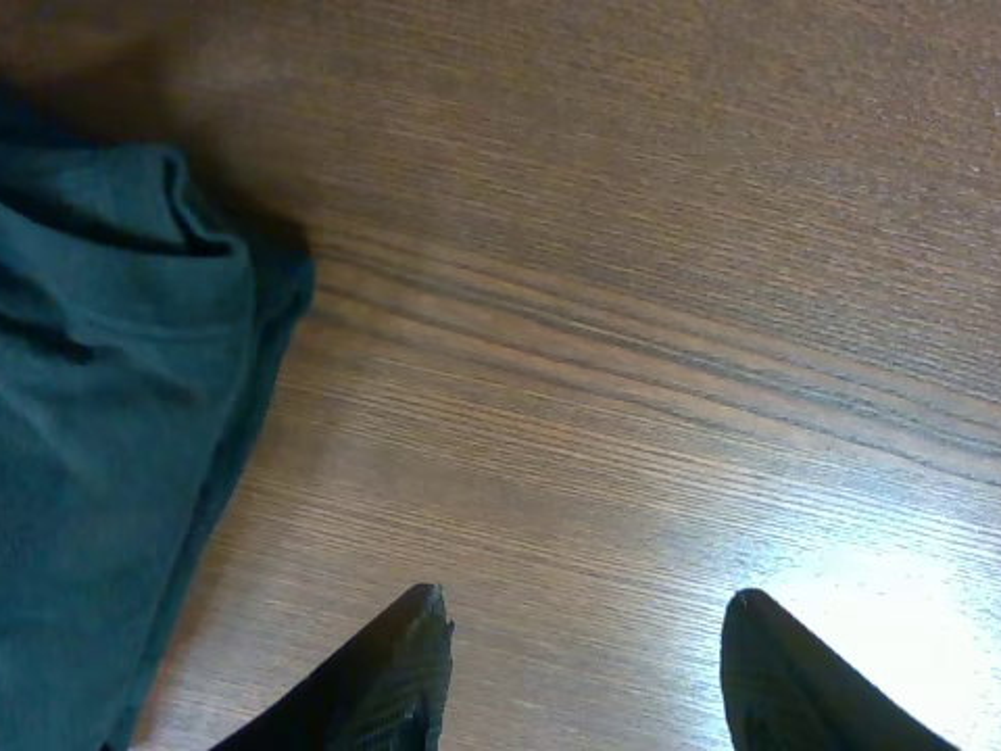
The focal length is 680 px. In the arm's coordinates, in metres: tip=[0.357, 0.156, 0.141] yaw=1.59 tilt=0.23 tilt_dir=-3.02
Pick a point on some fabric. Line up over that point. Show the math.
Fabric: at (111, 305)
Going straight down, the gripper lands at: (596, 388)
Gap right in the image ≈ -0.154 m
Gap up in the image ≈ 0.031 m
Image right, in the arm's axes = (cos(yaw), sin(yaw)) = (cos(1.59), sin(1.59)) = (-0.019, 1.000)
Image up, in the arm's axes = (-sin(yaw), cos(yaw)) = (-1.000, -0.019)
Move = gap right × image right + gap up × image up = -0.154 × (-0.019, 1.000) + 0.031 × (-1.000, -0.019) = (-0.028, -0.155) m
Target = tip + move = (0.357, 0.156) + (-0.028, -0.155) = (0.329, 0.001) m
Length of the move = √((-0.028)² + (-0.155)²) = 0.158 m
Lined up before moving (within 0.02 m)? 0.158 ≥ 0.02, so no
